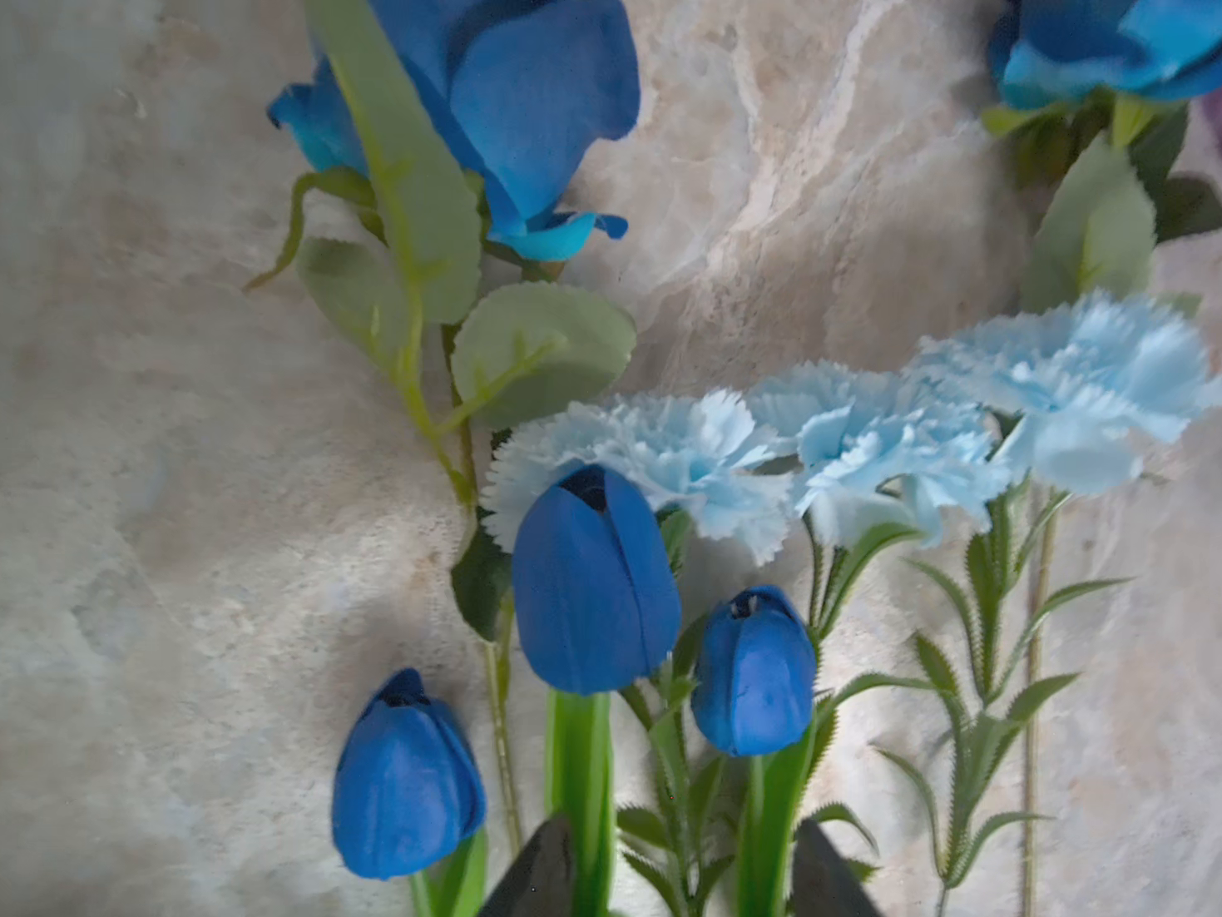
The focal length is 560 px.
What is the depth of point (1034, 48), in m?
0.15
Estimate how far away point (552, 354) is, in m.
0.12
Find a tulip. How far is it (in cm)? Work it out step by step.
Position in the image: (407, 792)
Opposite edges: (362, 715), (435, 862)
Size in the image = sqrt((435 - 362)^2 + (862 - 715)^2) = 164 px
Actual size ≈ 3.8 cm
Distance = focal length * actual size / size in the image = 560 * 3.8 / 164 = 13.0 cm
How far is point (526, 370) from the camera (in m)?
0.12
